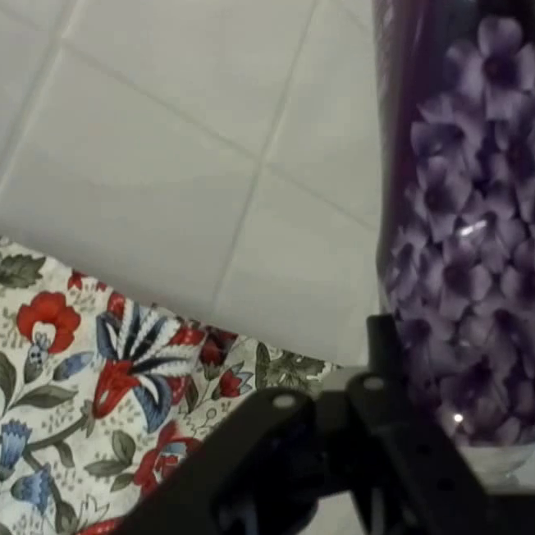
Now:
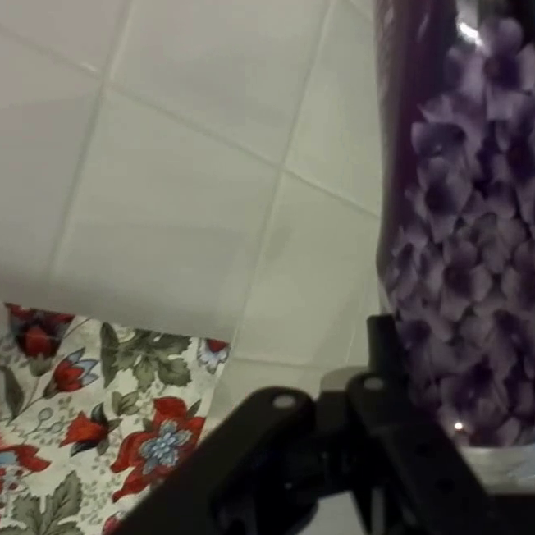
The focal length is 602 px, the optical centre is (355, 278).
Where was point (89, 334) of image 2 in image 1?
[248, 351]
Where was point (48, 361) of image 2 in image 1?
[217, 369]
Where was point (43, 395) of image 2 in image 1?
[211, 397]
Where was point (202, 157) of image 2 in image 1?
[330, 224]
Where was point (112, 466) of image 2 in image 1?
hidden
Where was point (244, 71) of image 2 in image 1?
[366, 157]
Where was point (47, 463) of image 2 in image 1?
hidden
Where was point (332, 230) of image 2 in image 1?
hidden
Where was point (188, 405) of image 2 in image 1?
hidden
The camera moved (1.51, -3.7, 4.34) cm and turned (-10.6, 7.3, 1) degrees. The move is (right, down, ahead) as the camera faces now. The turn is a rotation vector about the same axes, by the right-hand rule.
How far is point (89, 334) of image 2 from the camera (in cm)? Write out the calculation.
Same point in image 1: (248, 351)
Lens distortion: small
Without the rotation = (248, 351) rotated by (10.6, -7.3, -1) degrees = (168, 242)
Shift in y = 242 - 334 = -92 px
Pixels from centre = 242 - 278 = -36 px
Depth = (focal length × move down - pixels from centre × move ahead) / shift = (602 × (-3.7) - (-36) × 4.34) / (-92) = (-2227.4 - (-156.24)) / (-92) = -2071.16 / (-92) = 22.5 cm
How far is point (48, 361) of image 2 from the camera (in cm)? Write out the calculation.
Same point in image 1: (217, 369)
Lens distortion: small
Without the rotation = (217, 369) rotated by (10.6, -7.3, -1) degrees = (136, 261)
Shift in y = 261 - 361 = -100 px
Pixels from centre = 261 - 278 = -17 px
Depth = (focal length × move down - pixels from centre × move ahead) / shift = (602 × (-3.7) - (-17) × 4.34) / (-100) = (-2227.4 - (-73.78)) / (-100) = -2153.62 / (-100) = 21.5 cm
